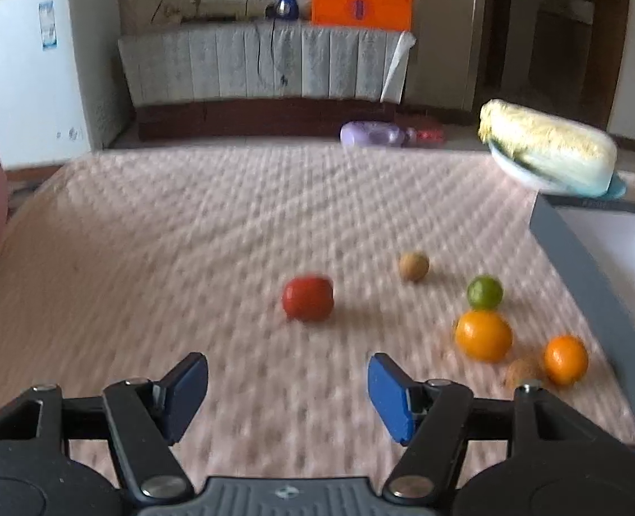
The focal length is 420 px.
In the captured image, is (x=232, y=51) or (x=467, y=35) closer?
(x=232, y=51)

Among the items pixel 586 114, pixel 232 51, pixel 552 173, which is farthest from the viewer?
pixel 586 114

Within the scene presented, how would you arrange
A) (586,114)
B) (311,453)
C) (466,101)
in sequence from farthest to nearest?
(586,114), (466,101), (311,453)

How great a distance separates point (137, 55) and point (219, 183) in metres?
1.475

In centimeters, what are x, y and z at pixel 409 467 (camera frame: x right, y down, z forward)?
(1.6, 3.6, 6.5)

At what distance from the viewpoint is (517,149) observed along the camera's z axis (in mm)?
490

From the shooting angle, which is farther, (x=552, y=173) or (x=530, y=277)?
(x=552, y=173)

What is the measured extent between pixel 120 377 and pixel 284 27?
5.254ft

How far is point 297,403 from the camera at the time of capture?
0.754 ft

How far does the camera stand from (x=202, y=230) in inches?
14.51

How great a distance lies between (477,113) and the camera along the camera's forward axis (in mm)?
2127

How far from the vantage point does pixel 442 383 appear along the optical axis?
4.34 inches

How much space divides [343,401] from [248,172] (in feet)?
1.014

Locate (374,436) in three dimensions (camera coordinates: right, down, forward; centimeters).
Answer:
(3.3, 9.8, 21.5)

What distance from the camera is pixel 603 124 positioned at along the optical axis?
215.2 centimetres

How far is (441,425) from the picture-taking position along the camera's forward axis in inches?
3.26

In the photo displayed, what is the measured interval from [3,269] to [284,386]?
0.280 meters

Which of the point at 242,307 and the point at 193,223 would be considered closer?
the point at 242,307

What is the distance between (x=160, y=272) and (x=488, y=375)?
25.4 centimetres

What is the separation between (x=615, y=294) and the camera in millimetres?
250

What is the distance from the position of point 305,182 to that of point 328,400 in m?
0.271

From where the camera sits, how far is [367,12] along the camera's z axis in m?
1.474

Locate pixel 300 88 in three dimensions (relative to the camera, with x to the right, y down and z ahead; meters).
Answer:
(-0.063, -0.705, 1.647)
